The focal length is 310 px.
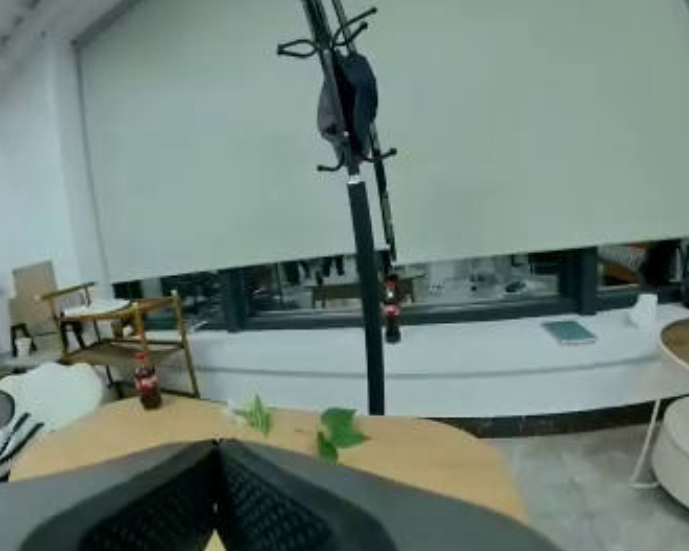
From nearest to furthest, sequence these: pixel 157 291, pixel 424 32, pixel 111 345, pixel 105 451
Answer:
pixel 105 451 < pixel 424 32 < pixel 111 345 < pixel 157 291

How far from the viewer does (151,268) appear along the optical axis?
1.539 metres

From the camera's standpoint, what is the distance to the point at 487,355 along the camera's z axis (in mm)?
1182

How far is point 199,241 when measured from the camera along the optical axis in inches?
57.66

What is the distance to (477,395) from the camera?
1189mm

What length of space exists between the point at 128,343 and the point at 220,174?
102.4 cm

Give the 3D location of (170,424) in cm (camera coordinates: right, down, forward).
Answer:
(-39.4, 37.0, 62.5)

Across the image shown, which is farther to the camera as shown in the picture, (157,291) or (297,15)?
(157,291)

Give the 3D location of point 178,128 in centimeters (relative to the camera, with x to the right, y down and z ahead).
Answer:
(-80.1, -78.2, 136.3)

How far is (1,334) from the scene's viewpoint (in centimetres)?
148.3

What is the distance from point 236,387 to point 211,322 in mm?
472

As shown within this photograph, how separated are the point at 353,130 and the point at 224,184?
84.3 cm

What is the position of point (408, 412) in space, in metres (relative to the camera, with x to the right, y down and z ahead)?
(0.272, 0.531, 1.244)

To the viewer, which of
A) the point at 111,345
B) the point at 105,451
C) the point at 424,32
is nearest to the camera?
the point at 105,451

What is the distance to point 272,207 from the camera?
1387 millimetres

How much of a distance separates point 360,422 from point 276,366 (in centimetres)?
72.9

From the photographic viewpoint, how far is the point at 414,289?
154.7 cm

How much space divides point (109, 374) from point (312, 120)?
1.719 meters

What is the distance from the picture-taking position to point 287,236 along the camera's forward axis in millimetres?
1406

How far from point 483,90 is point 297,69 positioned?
2.502ft

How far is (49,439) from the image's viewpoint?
484mm

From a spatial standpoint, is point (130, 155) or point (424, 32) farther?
point (130, 155)

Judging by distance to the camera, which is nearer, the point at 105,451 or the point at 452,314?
the point at 105,451
